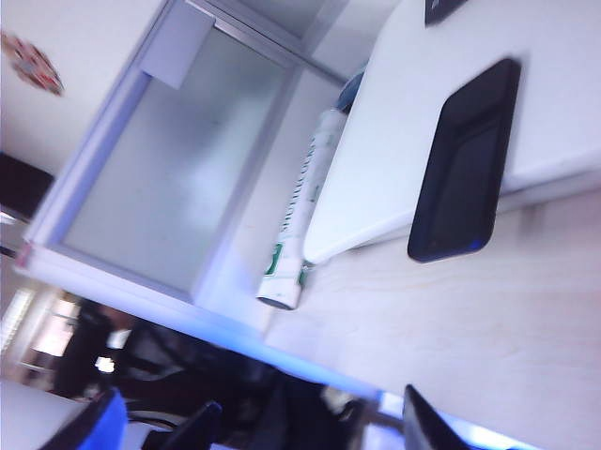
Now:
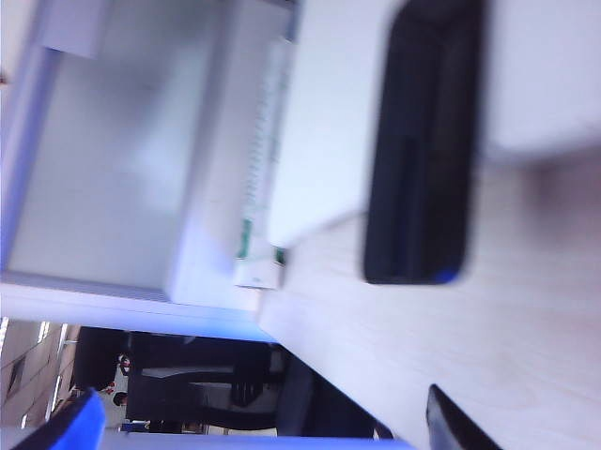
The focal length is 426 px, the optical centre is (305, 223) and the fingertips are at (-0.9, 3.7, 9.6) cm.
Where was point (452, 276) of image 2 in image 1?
[481, 247]
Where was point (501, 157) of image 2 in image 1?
[519, 183]
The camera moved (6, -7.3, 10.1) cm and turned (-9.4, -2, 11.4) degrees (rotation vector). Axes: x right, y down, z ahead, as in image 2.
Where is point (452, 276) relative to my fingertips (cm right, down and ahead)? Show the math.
Match in image 1: (481, 247)
Lens distortion: small
Without the rotation = (481, 247) rotated by (9.4, 2, -11.4) degrees = (495, 139)
Parallax in y = 139 − 276 = -137 px
Pixels from centre = 139 − 223 = -84 px
Depth = (focal length × move down − pixels from centre × move ahead) ÷ parallax = (426 × (-7.3) − (-84) × 10.1) ÷ (-137) = (-3109.8 − (-848.4)) ÷ (-137) = -2261.4 ÷ (-137) = 16.5 cm
Right of the camera = (x − centre x) × depth ÷ focal length = (452 − 305) × 16.5 ÷ 426 = 5.7 cm
Down from the camera = (y − centre y) × depth ÷ focal length = (276 − 223) × 16.5 ÷ 426 = 2.1 cm
Offset = (right, down, depth) − fingertips = (5.7, 2.1, 16.5) − (-0.9, 3.7, 9.6) = (6.6, -1.6, 6.9) cm
Would the fingertips close on that exact spot? no
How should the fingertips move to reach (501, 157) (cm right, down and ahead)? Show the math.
Match in image 1: (519, 183)
Lens distortion: small
Without the rotation = (519, 183) rotated by (9.4, 2, -11.4) degrees = (527, 64)
Parallax in y = 64 − 157 = -93 px
Pixels from centre = 64 − 223 = -159 px
Depth = (focal length × move down − pixels from centre × move ahead) ÷ parallax = (426 × (-7.3) − (-159) × 10.1) ÷ (-93) = (-3109.8 − (-1605.9)) ÷ (-93) = -1503.9 ÷ (-93) = 16.2 cm
Right of the camera = (x − centre x) × depth ÷ focal length = (501 − 305) × 16.2 ÷ 426 = 7.5 cm
Down from the camera = (y − centre y) × depth ÷ focal length = (157 − 223) × 16.2 ÷ 426 = -2.5 cm
Offset = (right, down, depth) − fingertips = (7.5, -2.5, 16.2) − (-0.9, 3.7, 9.6) = (8.4, -6.2, 6.6) cm
Would the fingertips close on that exact spot? no
